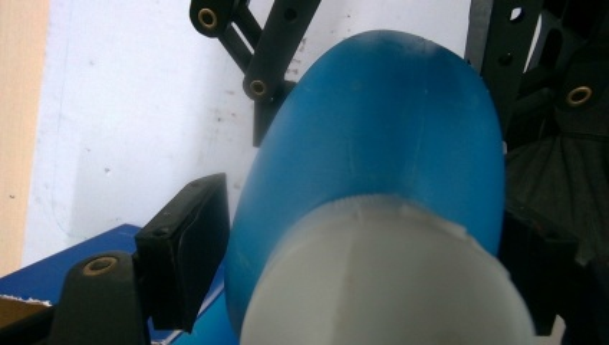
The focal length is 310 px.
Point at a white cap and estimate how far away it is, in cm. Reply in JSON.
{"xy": [379, 276], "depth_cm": 5.2}
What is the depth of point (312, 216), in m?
0.065
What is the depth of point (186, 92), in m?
0.343
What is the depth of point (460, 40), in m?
0.320
